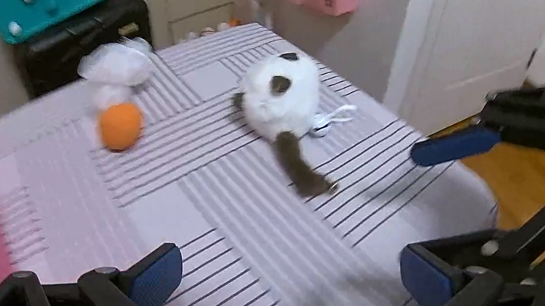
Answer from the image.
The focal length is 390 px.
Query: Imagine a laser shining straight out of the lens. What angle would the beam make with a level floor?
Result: Around 46°.
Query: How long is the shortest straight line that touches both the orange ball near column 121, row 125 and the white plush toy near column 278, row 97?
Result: Around 8.8 centimeters.
